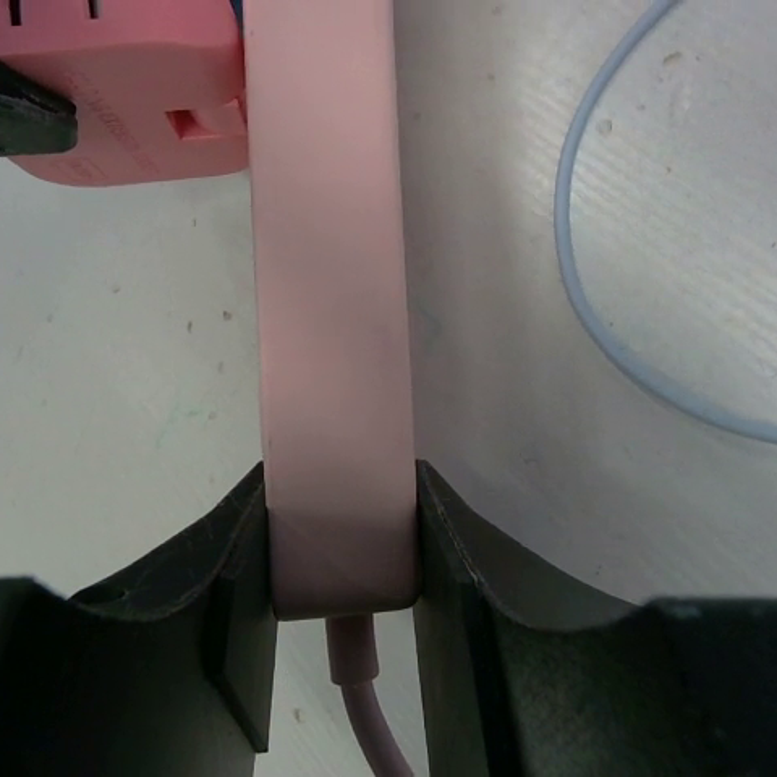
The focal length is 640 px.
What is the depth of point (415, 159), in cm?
16.7
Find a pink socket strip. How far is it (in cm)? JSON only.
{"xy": [319, 55], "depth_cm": 11.1}
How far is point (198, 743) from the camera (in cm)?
7.0
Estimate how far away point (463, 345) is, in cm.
16.2
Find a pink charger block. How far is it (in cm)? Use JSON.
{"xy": [148, 68], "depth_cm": 11.0}
